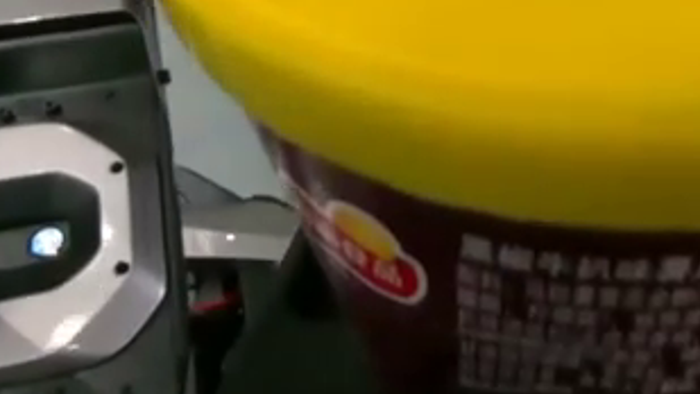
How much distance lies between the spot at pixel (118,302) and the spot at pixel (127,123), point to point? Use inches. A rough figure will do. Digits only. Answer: 4
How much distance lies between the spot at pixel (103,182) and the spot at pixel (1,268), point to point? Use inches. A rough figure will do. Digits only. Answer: 3
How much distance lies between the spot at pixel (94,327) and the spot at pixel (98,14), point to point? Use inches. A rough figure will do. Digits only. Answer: 7
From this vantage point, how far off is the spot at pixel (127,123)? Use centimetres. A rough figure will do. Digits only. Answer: 43
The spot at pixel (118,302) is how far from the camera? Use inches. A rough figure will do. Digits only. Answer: 15
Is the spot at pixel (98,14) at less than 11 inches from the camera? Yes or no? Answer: no
